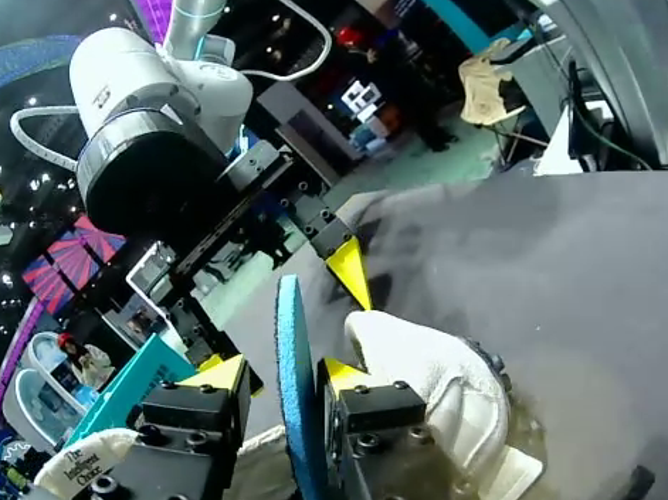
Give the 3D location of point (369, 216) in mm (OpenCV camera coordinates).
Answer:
(74, -70, 618)

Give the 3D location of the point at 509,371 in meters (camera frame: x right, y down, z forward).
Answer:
(0.115, 0.077, 0.157)

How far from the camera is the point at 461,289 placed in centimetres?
25.5

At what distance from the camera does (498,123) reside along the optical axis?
1813mm

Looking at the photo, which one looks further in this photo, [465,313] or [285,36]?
[285,36]

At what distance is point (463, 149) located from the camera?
2.611 metres

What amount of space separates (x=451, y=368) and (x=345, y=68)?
17.966ft

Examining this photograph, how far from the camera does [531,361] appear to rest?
150 millimetres

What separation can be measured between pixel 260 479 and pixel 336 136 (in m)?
5.517

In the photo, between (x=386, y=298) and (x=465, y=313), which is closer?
(x=465, y=313)

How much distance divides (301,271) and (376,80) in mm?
4619

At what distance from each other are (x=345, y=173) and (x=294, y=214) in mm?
5503

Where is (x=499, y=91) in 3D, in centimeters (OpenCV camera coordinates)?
(120.4, -109.4, 166.2)

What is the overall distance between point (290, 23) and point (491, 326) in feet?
18.931

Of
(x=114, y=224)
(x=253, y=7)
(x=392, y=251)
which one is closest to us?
(x=114, y=224)

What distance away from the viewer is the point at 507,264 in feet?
0.757

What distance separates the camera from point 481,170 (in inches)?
80.27

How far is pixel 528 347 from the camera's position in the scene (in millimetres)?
159

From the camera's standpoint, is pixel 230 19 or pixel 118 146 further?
pixel 230 19

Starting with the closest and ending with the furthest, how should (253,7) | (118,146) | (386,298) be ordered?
(118,146) < (386,298) < (253,7)

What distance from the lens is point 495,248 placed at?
0.257m

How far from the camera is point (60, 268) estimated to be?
390.9 cm

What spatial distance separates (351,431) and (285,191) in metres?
0.128
